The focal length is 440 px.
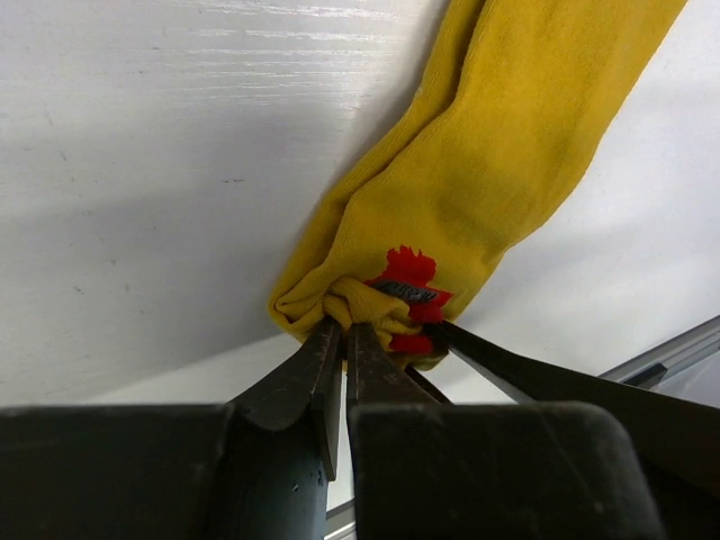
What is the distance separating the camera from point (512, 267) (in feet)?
0.644

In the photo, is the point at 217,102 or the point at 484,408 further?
the point at 217,102

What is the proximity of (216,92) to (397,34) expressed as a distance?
1.80 inches

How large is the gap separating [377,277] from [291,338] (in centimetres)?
3.9

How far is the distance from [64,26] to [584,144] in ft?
0.456

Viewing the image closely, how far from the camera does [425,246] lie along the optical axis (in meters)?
0.137

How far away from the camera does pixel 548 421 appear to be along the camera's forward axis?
3.3cm

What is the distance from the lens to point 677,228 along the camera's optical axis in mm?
271

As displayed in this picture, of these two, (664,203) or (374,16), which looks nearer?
(374,16)

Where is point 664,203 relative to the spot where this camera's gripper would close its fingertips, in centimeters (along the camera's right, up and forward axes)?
(17.1, 5.6, 9.0)

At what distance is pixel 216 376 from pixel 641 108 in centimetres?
19.2

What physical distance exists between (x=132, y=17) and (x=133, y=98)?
14 mm

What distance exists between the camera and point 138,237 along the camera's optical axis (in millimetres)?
103

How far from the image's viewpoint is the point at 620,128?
17.6cm

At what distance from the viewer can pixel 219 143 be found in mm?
100

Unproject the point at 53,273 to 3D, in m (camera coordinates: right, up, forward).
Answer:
(-0.070, 0.001, 0.098)

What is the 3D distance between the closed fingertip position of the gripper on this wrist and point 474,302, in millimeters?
73

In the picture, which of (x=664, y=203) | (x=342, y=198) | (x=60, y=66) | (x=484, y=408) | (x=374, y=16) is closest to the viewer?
(x=484, y=408)

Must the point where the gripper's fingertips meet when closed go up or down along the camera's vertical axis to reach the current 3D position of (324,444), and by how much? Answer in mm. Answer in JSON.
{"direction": "down", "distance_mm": 23}

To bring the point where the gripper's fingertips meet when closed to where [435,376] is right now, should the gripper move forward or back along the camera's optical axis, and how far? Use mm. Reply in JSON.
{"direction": "forward", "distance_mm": 71}

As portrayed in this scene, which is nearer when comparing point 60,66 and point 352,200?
point 60,66

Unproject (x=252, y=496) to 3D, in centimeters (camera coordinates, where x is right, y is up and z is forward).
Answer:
(-1.3, -2.6, 5.2)

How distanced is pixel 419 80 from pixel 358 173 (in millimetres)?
29

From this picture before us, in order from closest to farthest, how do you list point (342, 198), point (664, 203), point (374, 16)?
1. point (374, 16)
2. point (342, 198)
3. point (664, 203)

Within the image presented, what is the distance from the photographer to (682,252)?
0.301 m

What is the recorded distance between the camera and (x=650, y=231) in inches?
9.93

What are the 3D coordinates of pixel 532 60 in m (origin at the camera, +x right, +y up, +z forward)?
(0.045, 0.057, 0.115)
